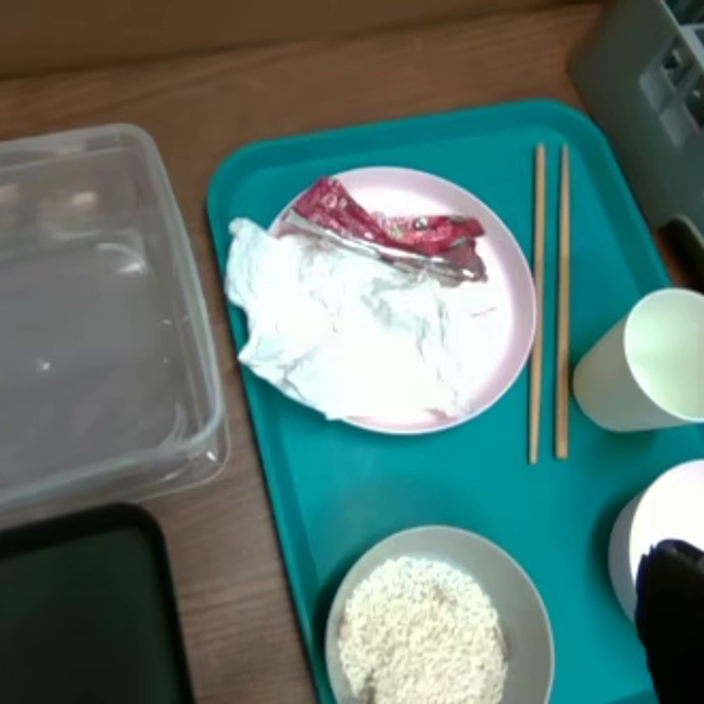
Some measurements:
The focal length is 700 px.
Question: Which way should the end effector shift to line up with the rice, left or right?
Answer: Right.

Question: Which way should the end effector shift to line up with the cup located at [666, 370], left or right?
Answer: Right.

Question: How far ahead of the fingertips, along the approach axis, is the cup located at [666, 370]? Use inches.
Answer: Around 11.3 inches.

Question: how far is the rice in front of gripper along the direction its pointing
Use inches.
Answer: Around 7.9 inches.

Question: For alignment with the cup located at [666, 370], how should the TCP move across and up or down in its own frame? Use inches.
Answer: 8.4 inches right, 5.3 inches down.

